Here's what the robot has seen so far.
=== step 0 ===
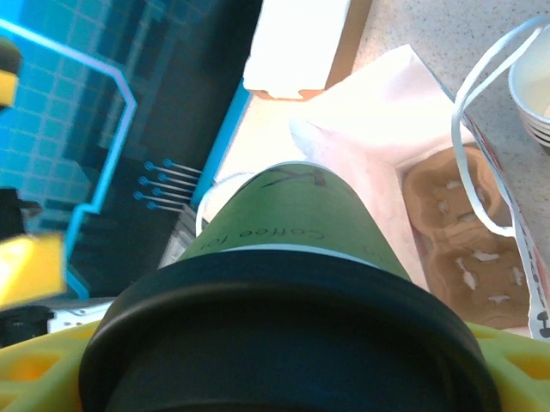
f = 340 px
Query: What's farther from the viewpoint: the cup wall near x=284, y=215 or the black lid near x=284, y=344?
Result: the cup wall
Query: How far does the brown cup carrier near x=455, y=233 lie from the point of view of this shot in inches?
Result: ~17.1 inches
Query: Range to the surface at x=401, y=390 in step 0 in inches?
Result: ~2.1 inches
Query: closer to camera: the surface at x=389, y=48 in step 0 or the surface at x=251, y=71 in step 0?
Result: the surface at x=389, y=48 in step 0
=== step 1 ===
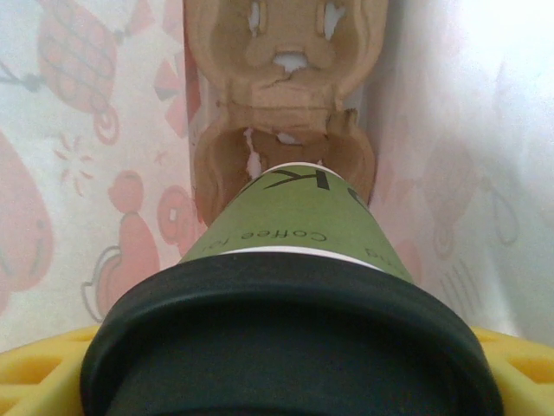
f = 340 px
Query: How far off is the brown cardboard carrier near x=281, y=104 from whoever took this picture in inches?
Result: ~7.8 inches
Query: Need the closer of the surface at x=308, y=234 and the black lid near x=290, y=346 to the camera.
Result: the black lid near x=290, y=346
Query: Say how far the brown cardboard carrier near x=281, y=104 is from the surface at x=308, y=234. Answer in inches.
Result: ~5.6 inches
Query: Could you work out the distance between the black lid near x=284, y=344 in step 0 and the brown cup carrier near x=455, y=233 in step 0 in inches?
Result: ~17.6 inches
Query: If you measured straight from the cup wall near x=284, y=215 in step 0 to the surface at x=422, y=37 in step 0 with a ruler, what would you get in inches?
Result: ~21.4 inches
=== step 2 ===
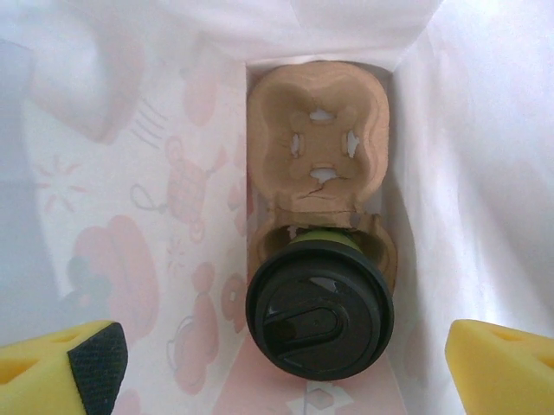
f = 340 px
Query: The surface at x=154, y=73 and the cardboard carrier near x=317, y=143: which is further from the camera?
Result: the cardboard carrier near x=317, y=143
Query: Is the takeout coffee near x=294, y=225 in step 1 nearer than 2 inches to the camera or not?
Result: no
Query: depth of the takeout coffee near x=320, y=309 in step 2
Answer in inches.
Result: ~7.5 inches
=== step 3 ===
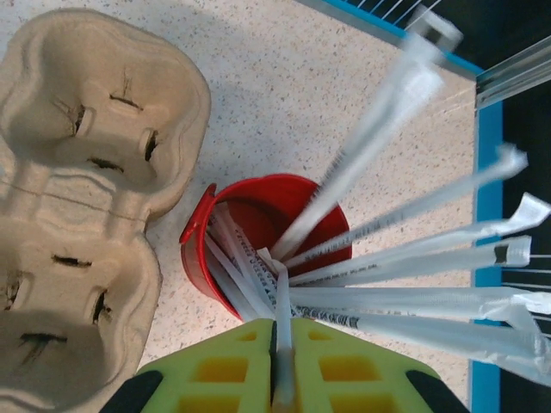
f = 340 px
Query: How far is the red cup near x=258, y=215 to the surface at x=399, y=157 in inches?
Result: ~7.7 inches
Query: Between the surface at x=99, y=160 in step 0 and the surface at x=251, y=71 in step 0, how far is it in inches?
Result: ~13.9 inches
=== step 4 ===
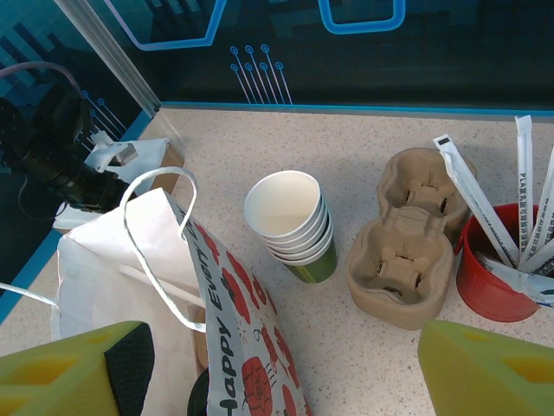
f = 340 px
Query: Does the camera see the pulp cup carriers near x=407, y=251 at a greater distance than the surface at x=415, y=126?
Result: no
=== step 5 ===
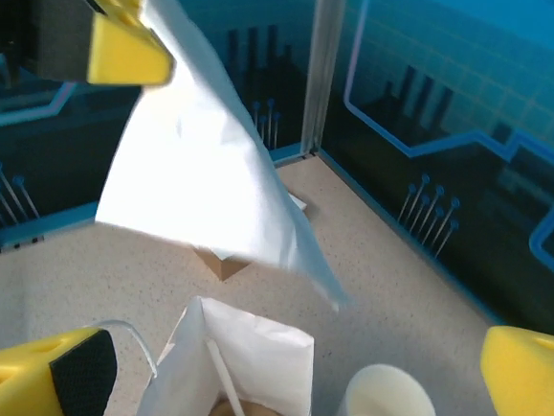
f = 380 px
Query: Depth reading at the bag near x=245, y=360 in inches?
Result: ~15.0 inches
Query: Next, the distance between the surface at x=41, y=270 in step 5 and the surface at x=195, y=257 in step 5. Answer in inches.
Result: ~10.3 inches
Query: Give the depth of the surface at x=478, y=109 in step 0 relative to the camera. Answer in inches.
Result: ~17.3 inches
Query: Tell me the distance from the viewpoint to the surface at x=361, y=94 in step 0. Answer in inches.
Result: ~10.9 inches
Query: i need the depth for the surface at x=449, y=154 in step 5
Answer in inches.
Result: ~25.2 inches
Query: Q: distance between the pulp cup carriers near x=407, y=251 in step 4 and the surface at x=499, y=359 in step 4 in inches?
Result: ~13.9 inches
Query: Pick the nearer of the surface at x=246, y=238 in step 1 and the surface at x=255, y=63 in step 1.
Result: the surface at x=246, y=238 in step 1
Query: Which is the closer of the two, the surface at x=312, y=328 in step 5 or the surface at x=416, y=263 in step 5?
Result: the surface at x=312, y=328 in step 5
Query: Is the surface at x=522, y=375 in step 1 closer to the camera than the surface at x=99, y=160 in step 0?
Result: yes
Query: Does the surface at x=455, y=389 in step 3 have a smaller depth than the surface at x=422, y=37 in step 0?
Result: yes
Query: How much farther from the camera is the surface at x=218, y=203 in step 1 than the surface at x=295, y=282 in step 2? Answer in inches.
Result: 1.8 inches
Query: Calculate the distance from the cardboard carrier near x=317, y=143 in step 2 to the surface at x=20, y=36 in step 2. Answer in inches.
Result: ~9.2 inches
